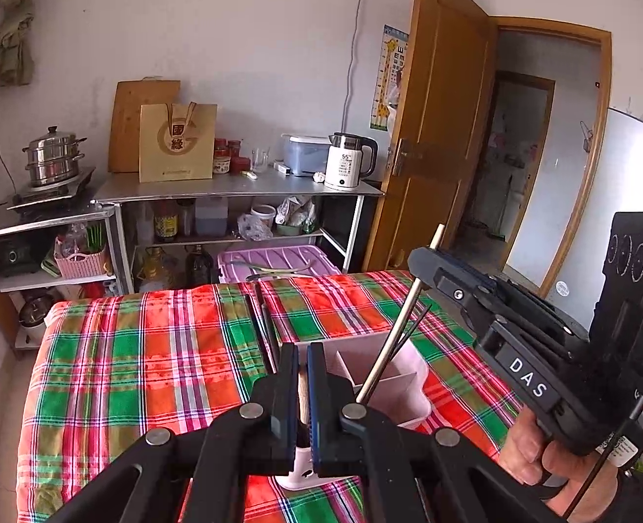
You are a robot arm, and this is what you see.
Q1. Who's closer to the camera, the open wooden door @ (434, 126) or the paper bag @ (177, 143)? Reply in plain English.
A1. The paper bag is in front.

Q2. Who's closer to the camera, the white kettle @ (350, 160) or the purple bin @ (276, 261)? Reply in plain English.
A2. The white kettle is in front.

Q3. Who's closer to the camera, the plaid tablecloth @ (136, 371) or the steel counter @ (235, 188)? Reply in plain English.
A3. The plaid tablecloth is in front.

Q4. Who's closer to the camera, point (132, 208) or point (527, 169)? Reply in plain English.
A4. Point (132, 208) is in front.

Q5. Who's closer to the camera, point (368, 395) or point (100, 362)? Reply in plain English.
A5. Point (368, 395) is in front.

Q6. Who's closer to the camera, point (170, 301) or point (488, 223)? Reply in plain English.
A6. Point (170, 301) is in front.

